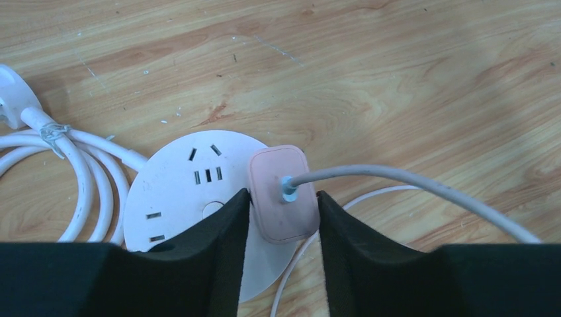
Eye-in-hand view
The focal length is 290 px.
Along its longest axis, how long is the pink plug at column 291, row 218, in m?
Around 0.046 meters
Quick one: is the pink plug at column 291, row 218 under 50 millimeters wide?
Yes
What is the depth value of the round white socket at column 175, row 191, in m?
Around 0.162 meters
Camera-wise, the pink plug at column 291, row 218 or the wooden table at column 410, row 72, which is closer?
The pink plug
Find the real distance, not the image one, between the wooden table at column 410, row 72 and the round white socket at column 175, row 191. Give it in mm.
Around 195 millimeters
